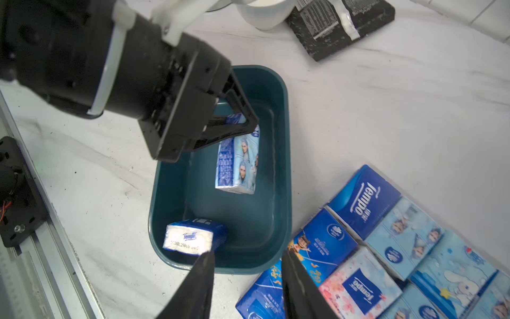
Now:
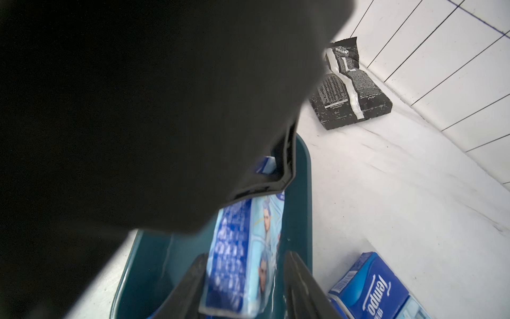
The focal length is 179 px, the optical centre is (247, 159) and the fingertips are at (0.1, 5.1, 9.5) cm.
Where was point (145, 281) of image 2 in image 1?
[171, 211]
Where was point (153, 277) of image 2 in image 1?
[178, 209]
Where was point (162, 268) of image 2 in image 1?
[185, 201]
